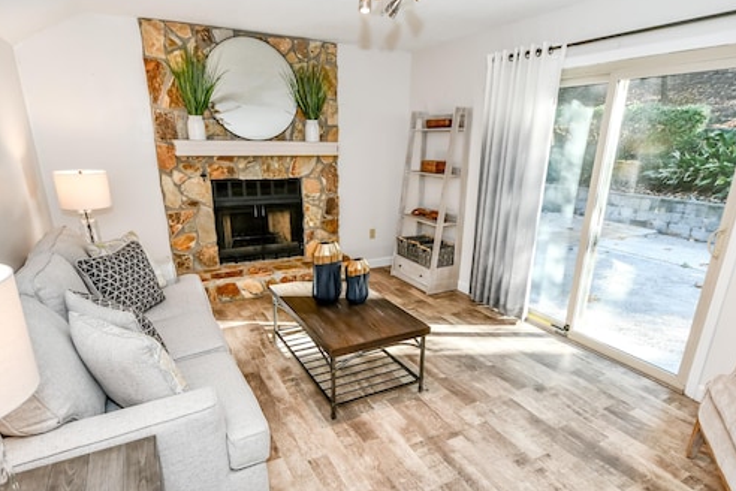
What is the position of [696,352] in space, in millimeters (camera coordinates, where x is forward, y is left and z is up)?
(2437, -1979, -648)

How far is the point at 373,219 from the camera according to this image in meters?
4.92

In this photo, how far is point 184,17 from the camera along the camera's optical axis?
347cm

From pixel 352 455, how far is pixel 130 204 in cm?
293

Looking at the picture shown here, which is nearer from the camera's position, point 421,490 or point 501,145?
point 421,490

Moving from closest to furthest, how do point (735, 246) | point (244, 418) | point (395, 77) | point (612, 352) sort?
point (244, 418) < point (735, 246) < point (612, 352) < point (395, 77)

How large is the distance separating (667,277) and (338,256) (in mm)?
2168

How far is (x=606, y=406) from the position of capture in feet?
7.81

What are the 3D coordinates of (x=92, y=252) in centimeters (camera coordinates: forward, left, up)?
(253, 162, -5)

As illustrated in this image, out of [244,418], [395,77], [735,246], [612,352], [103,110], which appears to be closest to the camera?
[244,418]

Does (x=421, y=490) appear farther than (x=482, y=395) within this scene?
No

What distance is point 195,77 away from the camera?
3.66 m

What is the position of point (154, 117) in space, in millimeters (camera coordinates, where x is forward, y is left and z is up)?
(3668, 1780, 1057)

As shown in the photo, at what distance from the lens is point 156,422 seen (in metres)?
1.34

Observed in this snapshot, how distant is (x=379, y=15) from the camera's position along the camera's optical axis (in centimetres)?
334

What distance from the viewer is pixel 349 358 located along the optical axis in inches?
116

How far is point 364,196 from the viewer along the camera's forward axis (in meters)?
4.79

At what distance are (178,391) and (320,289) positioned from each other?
1.27 metres

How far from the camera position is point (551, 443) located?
2081 millimetres

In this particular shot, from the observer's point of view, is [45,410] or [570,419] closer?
[45,410]

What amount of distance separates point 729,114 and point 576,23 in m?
1.17

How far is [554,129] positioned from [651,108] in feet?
2.28

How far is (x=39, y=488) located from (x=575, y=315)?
3.24 meters
